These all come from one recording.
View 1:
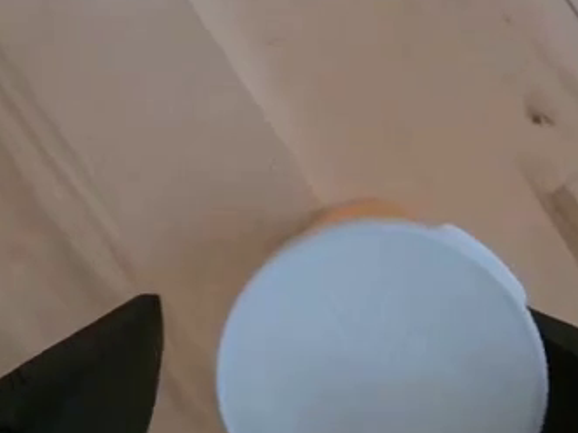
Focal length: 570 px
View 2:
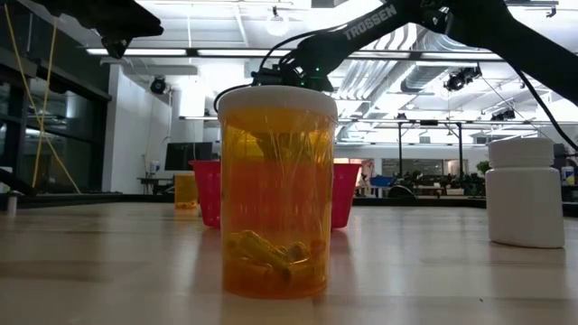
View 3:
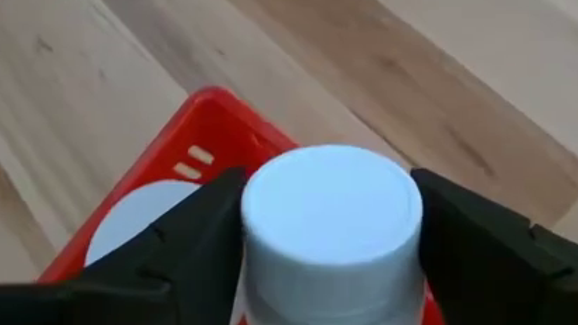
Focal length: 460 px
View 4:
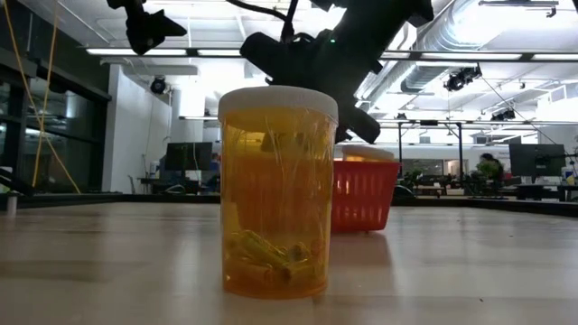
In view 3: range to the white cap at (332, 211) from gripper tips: 2.4 cm
